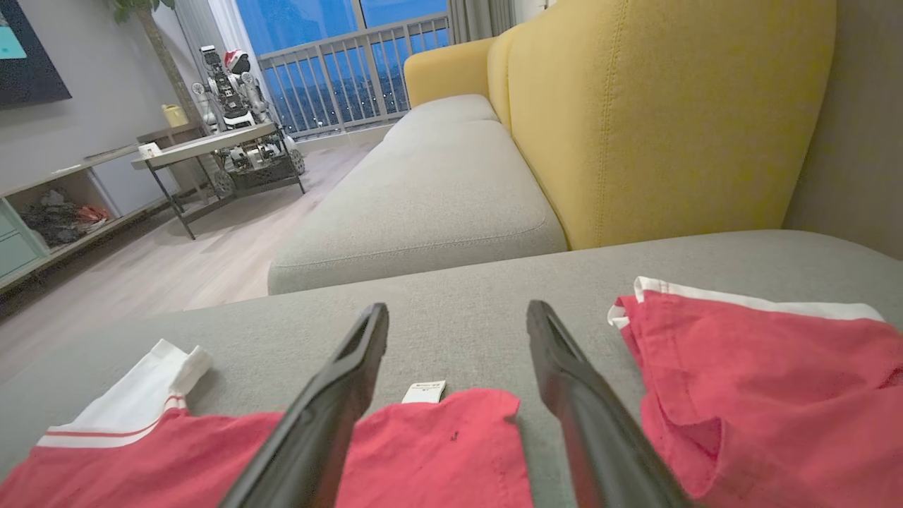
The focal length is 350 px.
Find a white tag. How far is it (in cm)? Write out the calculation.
Location: (424, 392)
Endpoints: (406, 391), (445, 391)
Size in the image = 445 - 406 = 39 px
Actual size ≈ 3.1 cm
Distance = focal length * actual size / size in the image = 350 * 3.1 / 39 = 27.8 cm
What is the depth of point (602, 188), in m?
0.483
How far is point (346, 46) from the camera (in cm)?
312.0
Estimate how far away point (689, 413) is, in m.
0.166
